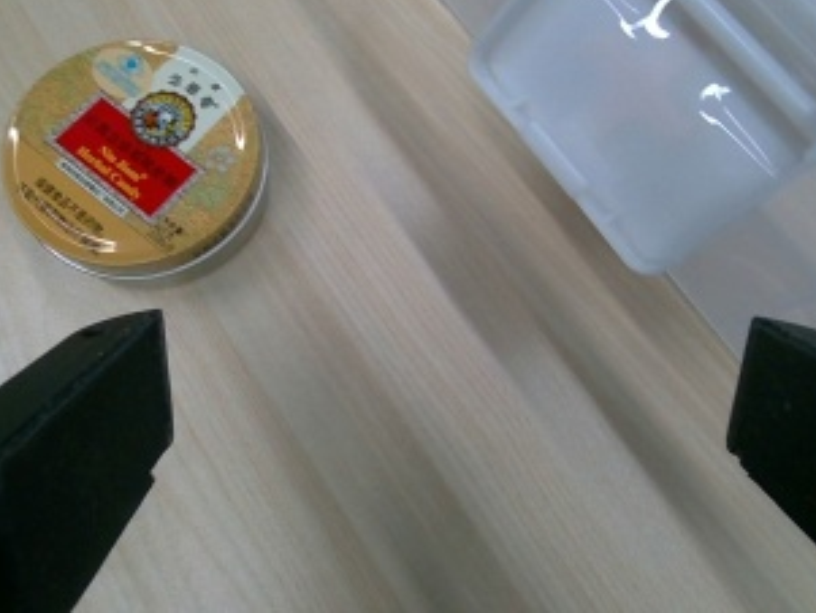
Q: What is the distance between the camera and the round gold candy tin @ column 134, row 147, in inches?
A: Its depth is about 6.3 inches.
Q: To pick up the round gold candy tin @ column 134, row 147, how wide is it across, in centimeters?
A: Roughly 6.9 centimeters.
